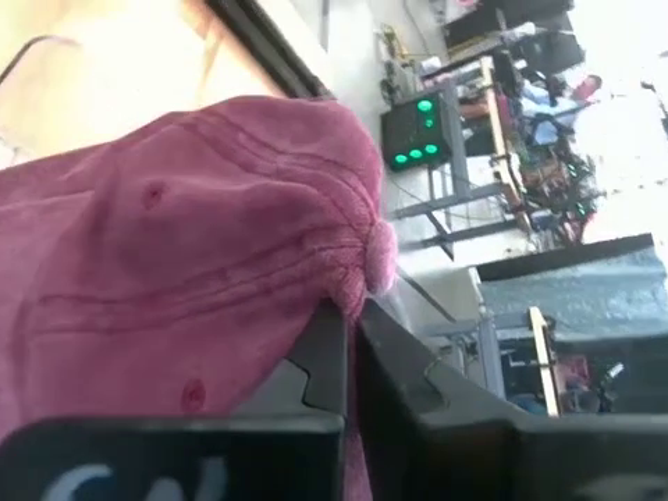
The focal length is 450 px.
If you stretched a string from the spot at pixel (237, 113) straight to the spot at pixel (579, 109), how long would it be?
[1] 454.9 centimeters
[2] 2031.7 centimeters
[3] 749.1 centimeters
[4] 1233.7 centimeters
[1] 454.9 centimeters
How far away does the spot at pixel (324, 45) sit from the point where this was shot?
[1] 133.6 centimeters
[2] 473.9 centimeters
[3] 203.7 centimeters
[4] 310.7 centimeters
[4] 310.7 centimeters
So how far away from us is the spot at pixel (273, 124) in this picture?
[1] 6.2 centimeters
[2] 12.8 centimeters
[2] 12.8 centimeters
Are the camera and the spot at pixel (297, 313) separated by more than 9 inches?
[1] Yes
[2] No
[2] No
